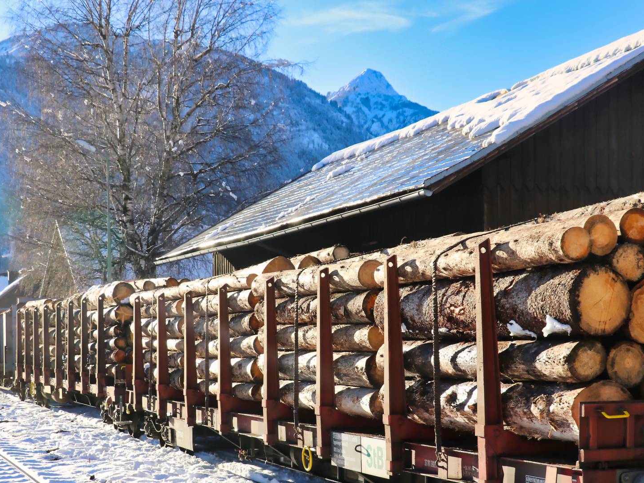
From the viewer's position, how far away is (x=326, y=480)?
26.8 feet

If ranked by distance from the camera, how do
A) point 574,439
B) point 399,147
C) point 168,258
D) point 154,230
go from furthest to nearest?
1. point 154,230
2. point 168,258
3. point 399,147
4. point 574,439

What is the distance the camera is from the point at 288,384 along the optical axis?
26.3 ft

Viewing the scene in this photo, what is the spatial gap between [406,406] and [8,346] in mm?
18702

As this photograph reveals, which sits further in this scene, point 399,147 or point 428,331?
point 399,147

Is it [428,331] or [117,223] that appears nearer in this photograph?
[428,331]

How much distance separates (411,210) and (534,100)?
2594mm

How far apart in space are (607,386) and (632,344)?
338mm

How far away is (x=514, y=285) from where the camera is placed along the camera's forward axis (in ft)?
17.0

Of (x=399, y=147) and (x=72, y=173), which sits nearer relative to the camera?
(x=399, y=147)

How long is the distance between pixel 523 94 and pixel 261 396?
769cm

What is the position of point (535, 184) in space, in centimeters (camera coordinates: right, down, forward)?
(319, -85, 1147)

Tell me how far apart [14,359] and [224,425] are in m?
14.8

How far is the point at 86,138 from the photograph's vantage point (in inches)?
1019

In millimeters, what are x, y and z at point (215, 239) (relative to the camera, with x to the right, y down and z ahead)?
(-2459, -57, 18001)

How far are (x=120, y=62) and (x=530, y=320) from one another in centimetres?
2356

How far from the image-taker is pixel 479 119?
513 inches

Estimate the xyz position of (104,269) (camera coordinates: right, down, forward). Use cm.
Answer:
(-780, 102, 2805)

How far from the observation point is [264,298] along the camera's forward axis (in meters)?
8.32

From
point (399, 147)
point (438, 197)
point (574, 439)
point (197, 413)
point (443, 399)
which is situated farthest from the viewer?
point (399, 147)

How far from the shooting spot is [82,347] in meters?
15.0

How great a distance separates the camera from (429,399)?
5773 mm

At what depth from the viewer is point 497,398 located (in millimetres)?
4871
